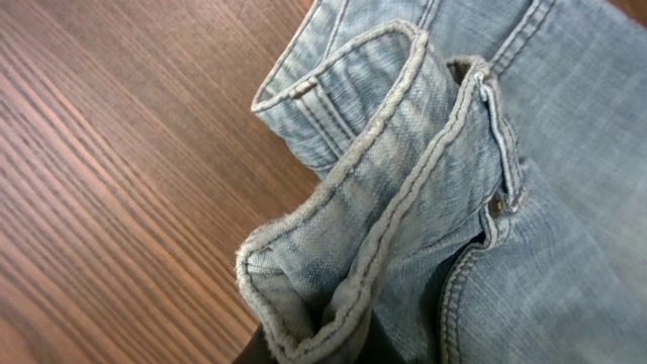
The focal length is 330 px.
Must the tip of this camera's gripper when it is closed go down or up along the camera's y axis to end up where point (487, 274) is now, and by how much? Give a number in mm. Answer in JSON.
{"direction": "down", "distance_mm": 21}

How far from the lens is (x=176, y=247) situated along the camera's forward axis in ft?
0.63

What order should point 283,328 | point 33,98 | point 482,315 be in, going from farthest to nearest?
point 482,315
point 33,98
point 283,328

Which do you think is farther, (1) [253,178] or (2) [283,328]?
(1) [253,178]

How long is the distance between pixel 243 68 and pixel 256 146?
1.65 inches

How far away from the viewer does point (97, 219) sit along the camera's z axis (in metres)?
0.18

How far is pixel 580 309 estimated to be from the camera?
0.704 feet

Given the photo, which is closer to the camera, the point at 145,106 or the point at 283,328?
the point at 283,328

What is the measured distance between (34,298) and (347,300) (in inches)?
8.44

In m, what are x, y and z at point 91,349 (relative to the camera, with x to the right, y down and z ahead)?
(-0.144, 0.103, 0.201)

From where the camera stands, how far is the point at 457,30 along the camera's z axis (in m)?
0.18

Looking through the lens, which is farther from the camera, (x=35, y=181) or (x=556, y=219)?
(x=556, y=219)

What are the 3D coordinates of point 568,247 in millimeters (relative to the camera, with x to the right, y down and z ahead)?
(155, 41, 206)

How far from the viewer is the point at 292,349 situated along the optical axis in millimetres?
64

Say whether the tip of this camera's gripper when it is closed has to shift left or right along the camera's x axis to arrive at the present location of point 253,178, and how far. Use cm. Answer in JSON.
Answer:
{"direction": "left", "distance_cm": 3.9}

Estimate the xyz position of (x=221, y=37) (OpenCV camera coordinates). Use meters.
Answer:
(-0.054, -0.076, 0.171)

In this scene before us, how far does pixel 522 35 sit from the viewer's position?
0.18m

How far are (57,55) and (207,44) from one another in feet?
0.25

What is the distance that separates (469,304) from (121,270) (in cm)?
20.7

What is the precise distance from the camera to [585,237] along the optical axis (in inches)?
8.15

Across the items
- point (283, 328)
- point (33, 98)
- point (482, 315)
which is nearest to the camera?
point (283, 328)

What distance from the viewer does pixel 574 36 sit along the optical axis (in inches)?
7.18

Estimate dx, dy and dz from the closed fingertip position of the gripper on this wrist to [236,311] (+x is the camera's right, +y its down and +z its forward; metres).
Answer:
(-0.054, 0.046, 0.107)

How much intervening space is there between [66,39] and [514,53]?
24.1cm

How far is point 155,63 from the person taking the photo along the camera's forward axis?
0.17m

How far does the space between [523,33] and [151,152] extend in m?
0.22

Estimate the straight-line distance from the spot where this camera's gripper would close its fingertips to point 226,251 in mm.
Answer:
114
